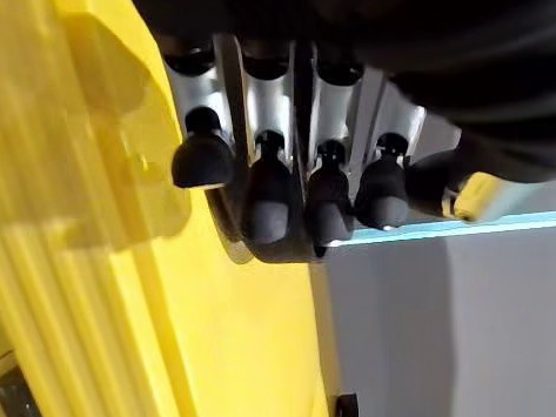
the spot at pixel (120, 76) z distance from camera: 0.110 m
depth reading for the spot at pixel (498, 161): 0.072 m
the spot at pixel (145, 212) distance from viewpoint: 0.113 m
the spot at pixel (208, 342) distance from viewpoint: 0.145 m
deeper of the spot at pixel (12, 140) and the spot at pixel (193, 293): the spot at pixel (193, 293)
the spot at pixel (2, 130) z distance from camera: 0.106 m
